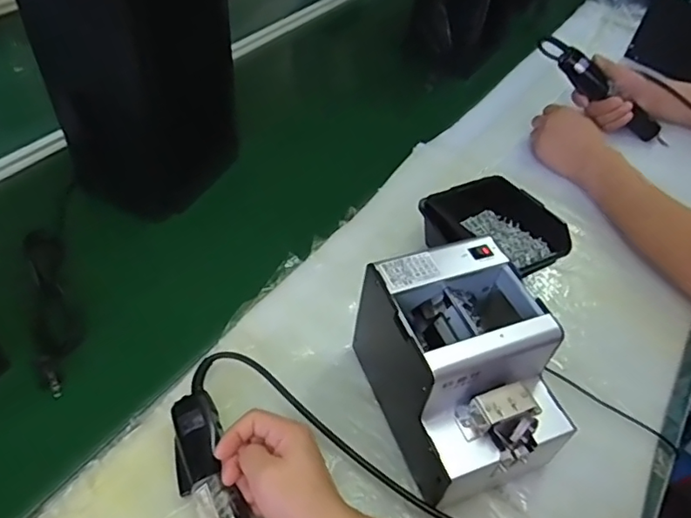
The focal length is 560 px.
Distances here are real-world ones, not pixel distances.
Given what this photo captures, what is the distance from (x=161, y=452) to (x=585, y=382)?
423 millimetres

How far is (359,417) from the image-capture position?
1.778 ft

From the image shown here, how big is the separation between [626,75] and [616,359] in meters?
0.503

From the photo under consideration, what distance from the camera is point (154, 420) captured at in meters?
0.517

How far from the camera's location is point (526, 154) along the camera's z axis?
2.858 ft

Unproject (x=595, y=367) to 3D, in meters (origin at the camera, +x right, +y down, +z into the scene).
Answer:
(0.269, 0.117, 0.597)

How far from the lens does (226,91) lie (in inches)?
28.87

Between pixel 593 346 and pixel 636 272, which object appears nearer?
pixel 593 346

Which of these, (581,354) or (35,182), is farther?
(35,182)

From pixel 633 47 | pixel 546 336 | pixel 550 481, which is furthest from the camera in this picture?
pixel 633 47

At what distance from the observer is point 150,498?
468mm

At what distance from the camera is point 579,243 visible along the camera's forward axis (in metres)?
0.728

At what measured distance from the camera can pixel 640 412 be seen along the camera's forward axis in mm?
565

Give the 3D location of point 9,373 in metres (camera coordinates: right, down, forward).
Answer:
(-0.351, 0.120, 0.585)

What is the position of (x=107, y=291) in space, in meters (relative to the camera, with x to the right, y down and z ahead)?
(-0.287, 0.039, 0.675)

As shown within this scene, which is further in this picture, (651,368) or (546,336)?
(651,368)

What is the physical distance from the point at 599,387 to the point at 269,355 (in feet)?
1.120

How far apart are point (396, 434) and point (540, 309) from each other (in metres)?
0.178

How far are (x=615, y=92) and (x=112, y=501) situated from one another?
0.908 m

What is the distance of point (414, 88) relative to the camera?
3.554 ft

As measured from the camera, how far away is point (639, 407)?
1.873ft

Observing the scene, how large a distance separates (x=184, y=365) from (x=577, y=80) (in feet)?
2.455

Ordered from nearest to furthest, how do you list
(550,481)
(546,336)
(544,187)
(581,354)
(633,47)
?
(546,336)
(550,481)
(581,354)
(544,187)
(633,47)
